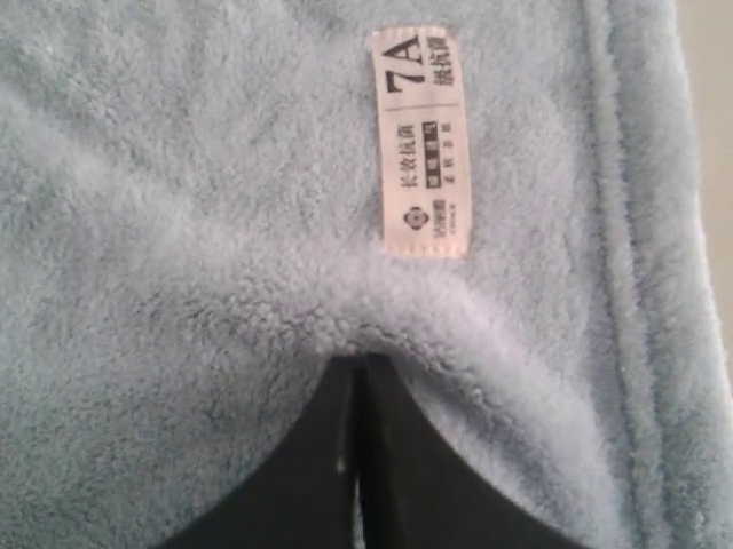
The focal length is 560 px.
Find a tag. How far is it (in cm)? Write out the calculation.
Pixel: (420, 140)
Edge pixels: (379, 145), (468, 139)
Apparent span = √((468 - 379)² + (145 - 139)²) = 89 px
Actual span ≈ 1.9 cm
Distance = focal length · actual span / apparent span = 560 · 1.9 / 89 = 12.0 cm
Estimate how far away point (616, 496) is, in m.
0.109
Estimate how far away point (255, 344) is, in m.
0.109
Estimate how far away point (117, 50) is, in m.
0.125
